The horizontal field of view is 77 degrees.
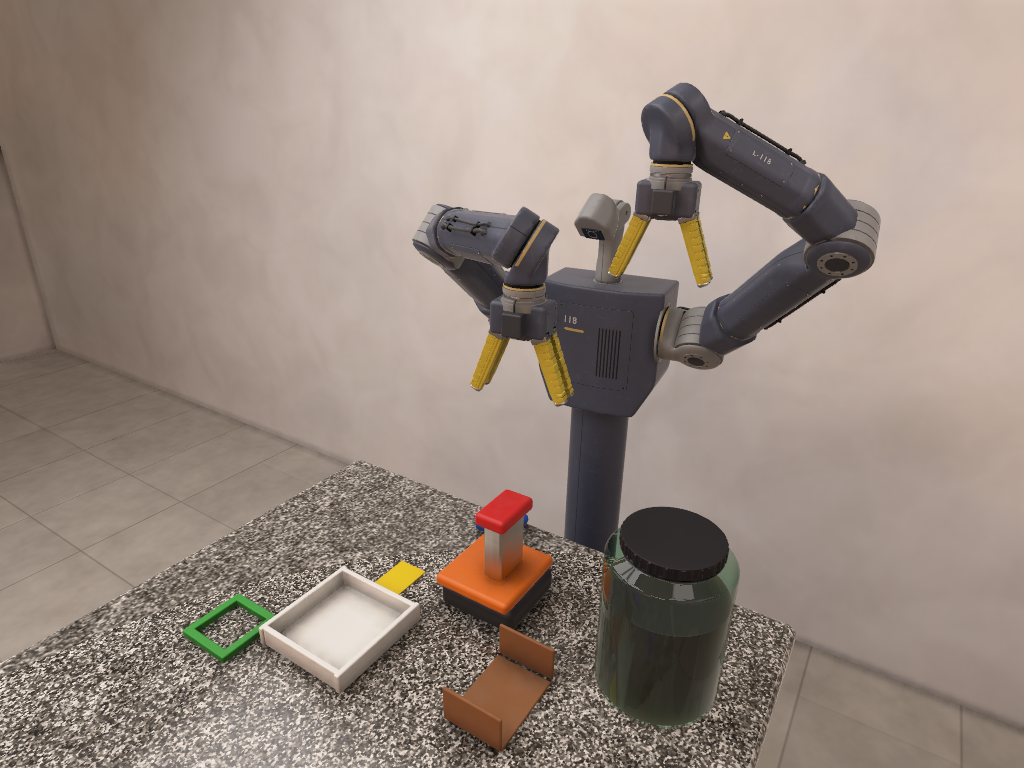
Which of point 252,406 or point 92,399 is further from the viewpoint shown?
point 92,399

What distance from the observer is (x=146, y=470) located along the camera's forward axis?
332.7 cm

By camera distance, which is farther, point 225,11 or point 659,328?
point 225,11

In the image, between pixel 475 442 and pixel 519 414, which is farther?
pixel 475 442

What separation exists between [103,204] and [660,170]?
13.425 ft

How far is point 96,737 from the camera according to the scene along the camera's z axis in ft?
2.958

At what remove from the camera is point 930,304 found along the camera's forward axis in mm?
1763

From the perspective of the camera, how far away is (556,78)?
6.981ft

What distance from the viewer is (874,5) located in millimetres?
1621

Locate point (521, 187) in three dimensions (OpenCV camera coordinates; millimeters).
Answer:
(34, -712, 2329)

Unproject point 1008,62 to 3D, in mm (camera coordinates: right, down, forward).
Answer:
(1176, -761, 1521)

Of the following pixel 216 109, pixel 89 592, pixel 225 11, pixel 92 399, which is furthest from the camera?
pixel 92 399

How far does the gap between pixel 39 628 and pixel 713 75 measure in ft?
9.617

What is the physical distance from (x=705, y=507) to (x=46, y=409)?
3950 mm

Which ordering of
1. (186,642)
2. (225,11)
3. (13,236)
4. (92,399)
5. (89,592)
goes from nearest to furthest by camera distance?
(186,642) < (89,592) < (225,11) < (92,399) < (13,236)

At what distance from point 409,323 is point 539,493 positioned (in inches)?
36.97

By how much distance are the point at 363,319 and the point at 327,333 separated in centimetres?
28.2

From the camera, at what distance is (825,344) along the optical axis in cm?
194.2

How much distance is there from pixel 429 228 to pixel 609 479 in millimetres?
853

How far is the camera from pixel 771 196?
0.962 metres

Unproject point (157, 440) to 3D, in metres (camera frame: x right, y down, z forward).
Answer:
(-2.002, 0.319, 3.628)

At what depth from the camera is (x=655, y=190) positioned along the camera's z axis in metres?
0.946

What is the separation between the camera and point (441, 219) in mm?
1094
